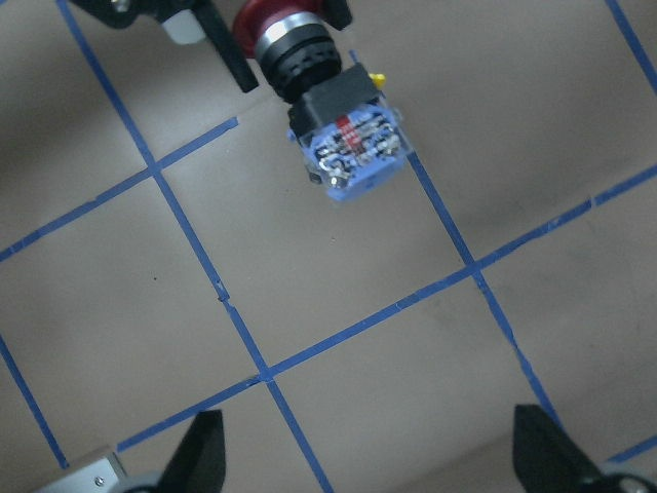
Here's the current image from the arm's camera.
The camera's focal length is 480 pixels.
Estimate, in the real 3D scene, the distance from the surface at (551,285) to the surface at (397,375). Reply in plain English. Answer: ~0.180 m
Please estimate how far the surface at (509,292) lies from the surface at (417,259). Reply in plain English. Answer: approx 0.098 m
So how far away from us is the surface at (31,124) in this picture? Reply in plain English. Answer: It's about 0.510 m away.
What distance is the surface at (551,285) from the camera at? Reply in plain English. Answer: Roughly 0.477 m from the viewpoint.
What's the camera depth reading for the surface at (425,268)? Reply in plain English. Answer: 0.486 m from the camera.
